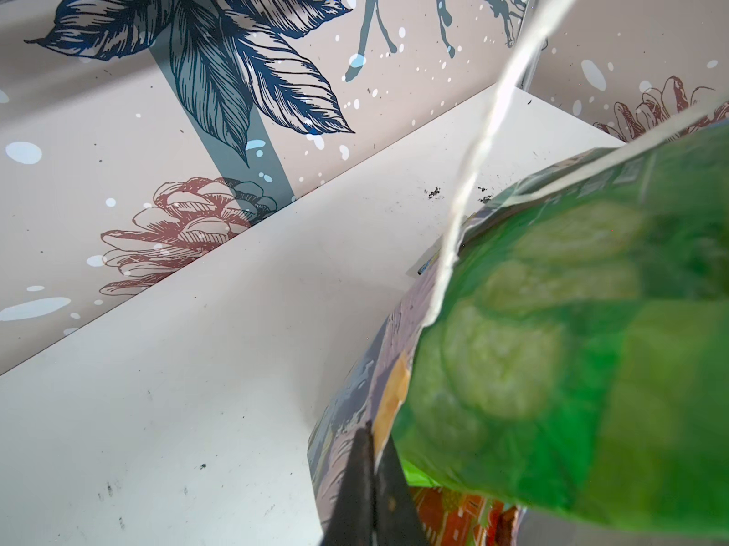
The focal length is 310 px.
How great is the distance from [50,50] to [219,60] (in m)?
0.146

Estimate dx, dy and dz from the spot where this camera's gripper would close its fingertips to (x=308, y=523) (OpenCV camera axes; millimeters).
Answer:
(-56, 179, 207)

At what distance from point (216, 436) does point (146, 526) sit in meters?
0.092

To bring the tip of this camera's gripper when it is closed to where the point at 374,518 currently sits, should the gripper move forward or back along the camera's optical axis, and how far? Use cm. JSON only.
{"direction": "back", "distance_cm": 3.0}

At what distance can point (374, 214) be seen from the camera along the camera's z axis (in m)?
0.496

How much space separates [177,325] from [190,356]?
0.052m

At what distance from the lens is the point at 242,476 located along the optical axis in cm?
32.9

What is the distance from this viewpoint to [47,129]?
12.24 inches

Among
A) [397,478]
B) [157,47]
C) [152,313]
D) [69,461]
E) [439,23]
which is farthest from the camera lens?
[439,23]

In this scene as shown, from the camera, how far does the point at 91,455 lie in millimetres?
353

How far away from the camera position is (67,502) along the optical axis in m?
0.332

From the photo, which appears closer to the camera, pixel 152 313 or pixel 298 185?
pixel 152 313

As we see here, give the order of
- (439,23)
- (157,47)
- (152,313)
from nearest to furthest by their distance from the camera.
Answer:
1. (157,47)
2. (152,313)
3. (439,23)

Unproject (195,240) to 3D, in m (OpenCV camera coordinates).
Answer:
(-0.260, -0.048, 0.478)

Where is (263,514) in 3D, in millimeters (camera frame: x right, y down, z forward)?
(-100, 224, 311)

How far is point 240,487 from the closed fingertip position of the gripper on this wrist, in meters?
0.307

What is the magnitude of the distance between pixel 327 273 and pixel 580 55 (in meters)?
0.625

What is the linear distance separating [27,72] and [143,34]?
0.103 meters

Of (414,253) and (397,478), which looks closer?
(397,478)

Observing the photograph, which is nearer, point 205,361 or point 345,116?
point 205,361

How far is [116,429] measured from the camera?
0.365 meters

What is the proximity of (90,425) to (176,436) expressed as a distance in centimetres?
10.9

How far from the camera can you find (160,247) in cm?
45.4

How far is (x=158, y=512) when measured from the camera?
320 mm

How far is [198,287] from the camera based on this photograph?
45.4cm

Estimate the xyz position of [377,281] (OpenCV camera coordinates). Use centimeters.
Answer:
(1.9, 1.1, 43.3)

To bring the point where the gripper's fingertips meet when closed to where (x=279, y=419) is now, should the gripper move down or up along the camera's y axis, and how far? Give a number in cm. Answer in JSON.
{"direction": "down", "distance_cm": 10.7}
